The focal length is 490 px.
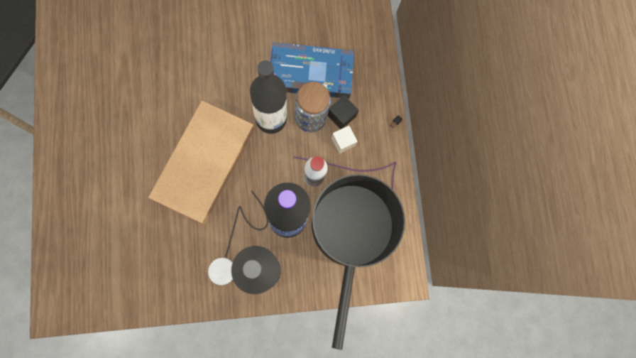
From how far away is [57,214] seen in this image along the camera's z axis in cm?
112.5

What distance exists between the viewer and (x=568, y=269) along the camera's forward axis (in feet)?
3.315

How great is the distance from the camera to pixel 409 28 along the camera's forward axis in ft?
6.611

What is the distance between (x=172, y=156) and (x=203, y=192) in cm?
11.0

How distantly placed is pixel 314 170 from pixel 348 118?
0.599 ft

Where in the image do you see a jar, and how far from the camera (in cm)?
[311, 106], 105.7 cm

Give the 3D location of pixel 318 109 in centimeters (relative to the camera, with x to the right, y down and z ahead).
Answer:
(0.1, -15.1, 105.7)

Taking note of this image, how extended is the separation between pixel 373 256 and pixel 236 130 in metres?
0.436

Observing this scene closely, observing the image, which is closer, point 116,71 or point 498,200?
point 116,71

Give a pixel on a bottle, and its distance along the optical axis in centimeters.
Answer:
[315, 171], 105.0 centimeters

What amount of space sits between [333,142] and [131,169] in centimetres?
48.5

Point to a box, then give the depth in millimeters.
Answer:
(314, 67), 1194 millimeters

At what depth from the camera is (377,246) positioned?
1.150m

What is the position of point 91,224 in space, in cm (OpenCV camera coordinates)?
(-52.1, 10.4, 112.5)

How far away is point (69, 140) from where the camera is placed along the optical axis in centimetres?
116.0

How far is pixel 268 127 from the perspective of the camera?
1141mm

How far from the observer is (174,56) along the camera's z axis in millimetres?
1216

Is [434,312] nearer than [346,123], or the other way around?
[346,123]

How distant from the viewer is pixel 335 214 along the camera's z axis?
115.9 cm
